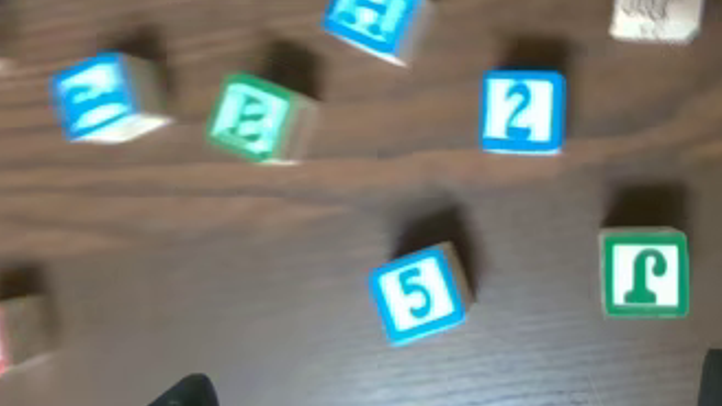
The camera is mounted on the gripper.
Pixel (x=382, y=132) — depth?
0.31 metres.
camera to pixel (x=224, y=40) distance pls
0.32 metres.
Could you figure out which of pixel (x=666, y=156) and pixel (x=209, y=284) is farther away?
Pixel (x=209, y=284).
If I drew a straight line from pixel (x=209, y=284) to pixel (x=382, y=132), how long would it be?
0.10 metres.
Pixel (x=299, y=222): less than 0.15 metres from camera? Answer yes or no.
No.
